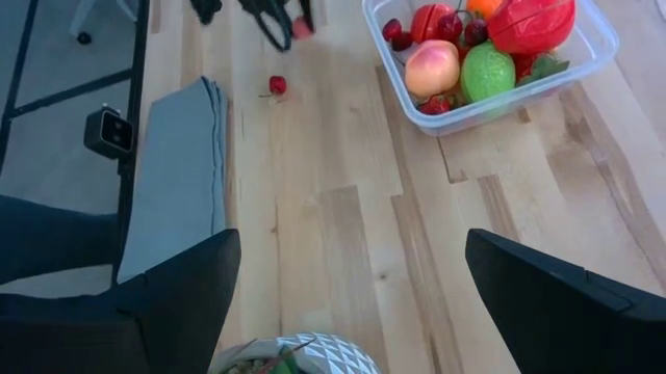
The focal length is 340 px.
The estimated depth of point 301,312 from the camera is 316mm.
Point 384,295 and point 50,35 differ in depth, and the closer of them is point 384,295.
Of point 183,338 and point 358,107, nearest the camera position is point 183,338.
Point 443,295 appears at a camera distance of 291mm.
